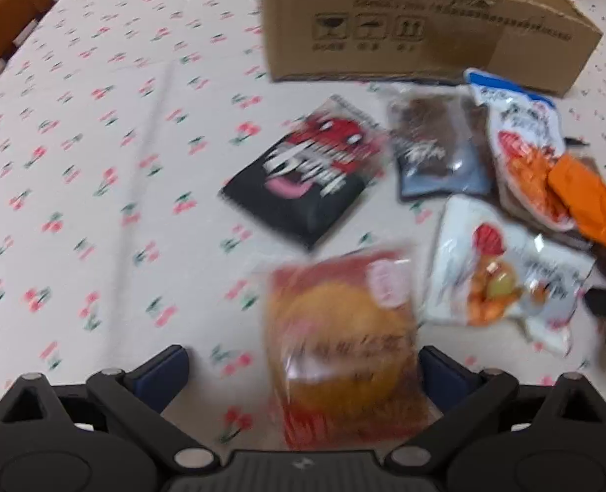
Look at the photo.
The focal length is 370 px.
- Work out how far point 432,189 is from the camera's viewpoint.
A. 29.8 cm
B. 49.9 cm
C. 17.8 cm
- C. 17.8 cm
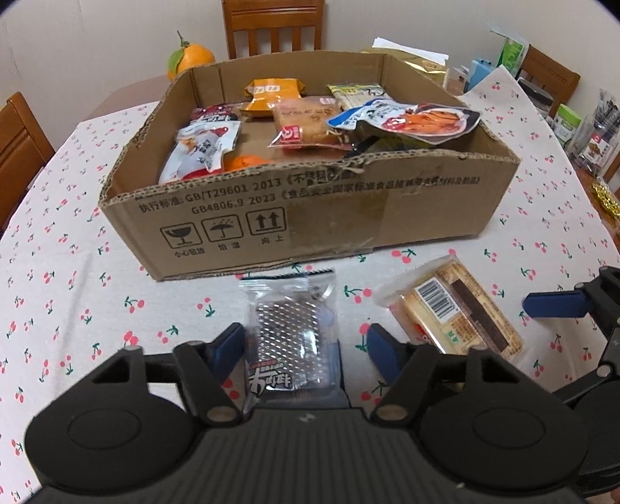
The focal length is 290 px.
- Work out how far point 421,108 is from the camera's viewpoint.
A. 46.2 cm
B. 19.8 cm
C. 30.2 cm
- B. 19.8 cm
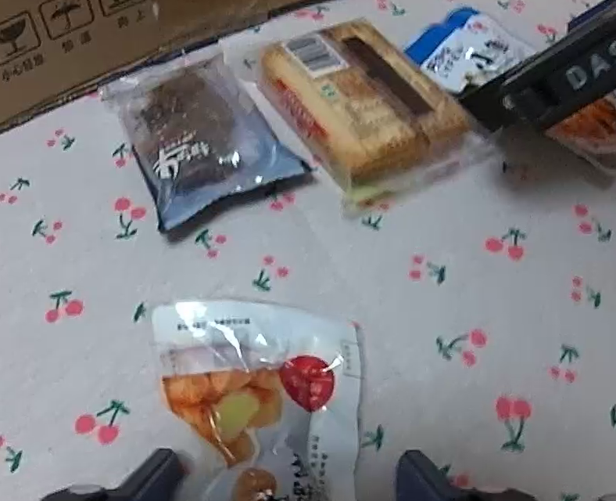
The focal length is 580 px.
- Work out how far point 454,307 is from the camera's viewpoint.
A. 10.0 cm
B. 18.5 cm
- B. 18.5 cm
